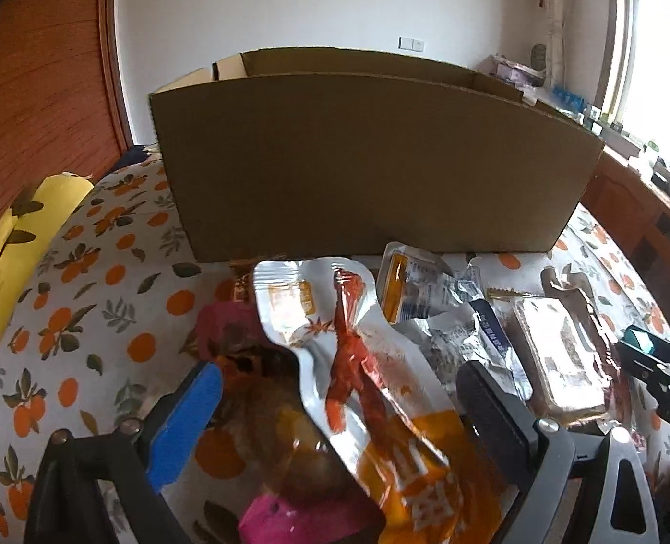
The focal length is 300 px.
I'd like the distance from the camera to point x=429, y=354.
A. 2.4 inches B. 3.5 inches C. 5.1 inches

C

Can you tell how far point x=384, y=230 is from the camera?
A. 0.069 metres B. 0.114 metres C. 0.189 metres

C

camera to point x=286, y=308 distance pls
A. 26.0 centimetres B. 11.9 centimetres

B

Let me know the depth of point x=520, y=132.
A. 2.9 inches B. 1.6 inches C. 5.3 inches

C

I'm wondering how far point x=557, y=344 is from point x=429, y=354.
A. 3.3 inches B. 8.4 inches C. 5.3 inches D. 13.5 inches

A

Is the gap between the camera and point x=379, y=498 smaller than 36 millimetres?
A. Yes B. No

B

